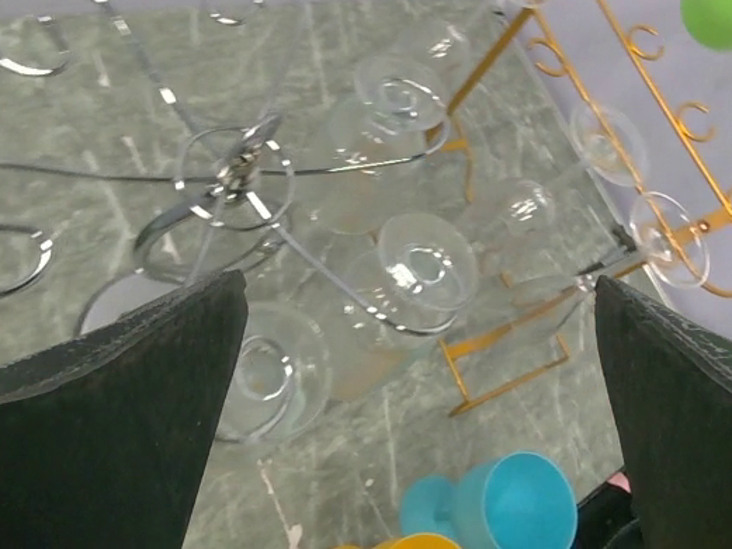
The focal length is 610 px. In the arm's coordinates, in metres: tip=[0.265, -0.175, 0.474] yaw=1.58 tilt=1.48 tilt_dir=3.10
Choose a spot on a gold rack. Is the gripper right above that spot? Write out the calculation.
Gold rack: at (722, 218)
Going straight down, the gripper lands at: (281, 409)
Gap right in the picture ≈ 0.303 m
Gap up in the picture ≈ 0.179 m
Picture right, in the arm's axes = (cos(yaw), sin(yaw)) = (cos(1.58), sin(1.58)) = (-0.009, 1.000)
Picture up, in the arm's axes = (-sin(yaw), cos(yaw)) = (-1.000, -0.009)
Move = gap right × picture right + gap up × picture up = 0.303 × (-0.009, 1.000) + 0.179 × (-1.000, -0.009) = (-0.182, 0.301) m
Goal = tip + move = (0.265, -0.175) + (-0.182, 0.301) = (0.083, 0.126) m
Length of the move = √((-0.182)² + 0.301²) = 0.352 m
Lined up (within 0.02 m)? 0.352 ≥ 0.02, so no
